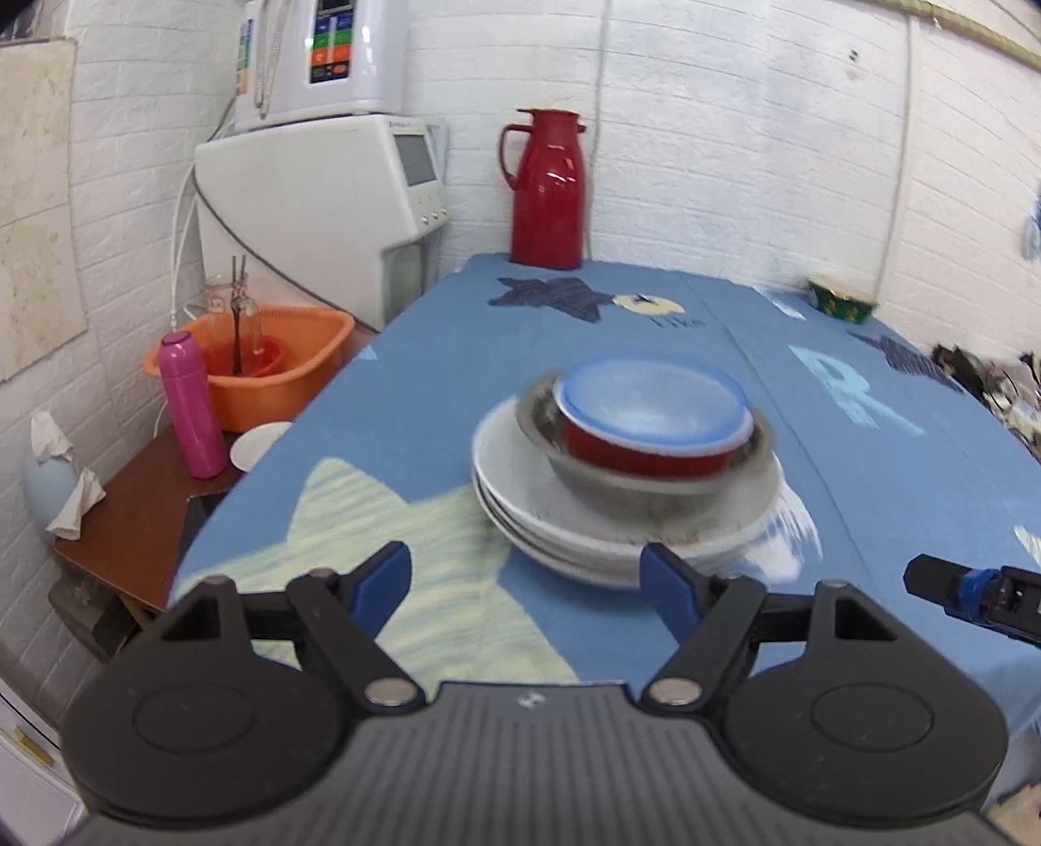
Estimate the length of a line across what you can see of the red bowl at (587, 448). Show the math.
True span ≈ 8.2 cm
Opposite edges: (564, 439), (725, 467)
Span in the image = √((725 - 564)² + (467 - 439)²) = 163 px
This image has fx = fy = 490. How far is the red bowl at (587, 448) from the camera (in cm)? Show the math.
Depth = focal length · true span / span in the image = 490 · 8.2 / 163 = 24.7 cm
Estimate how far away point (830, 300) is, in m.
0.77
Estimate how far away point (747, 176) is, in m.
0.80
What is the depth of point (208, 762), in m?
0.04
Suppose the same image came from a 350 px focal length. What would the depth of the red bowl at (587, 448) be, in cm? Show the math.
Depth = focal length · true span / span in the image = 350 · 8.2 / 163 = 17.6 cm
